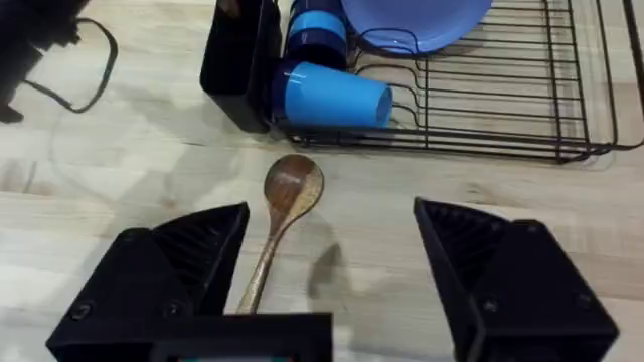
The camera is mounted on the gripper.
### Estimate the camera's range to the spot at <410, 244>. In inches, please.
Estimated at 17.0in.

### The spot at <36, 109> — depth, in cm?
It's 52.4cm away.

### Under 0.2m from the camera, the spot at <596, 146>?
Nope.

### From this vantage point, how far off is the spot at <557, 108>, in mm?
It's 468mm away.

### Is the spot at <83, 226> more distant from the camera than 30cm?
Yep.

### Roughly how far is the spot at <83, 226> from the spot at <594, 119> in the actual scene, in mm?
I get 659mm.

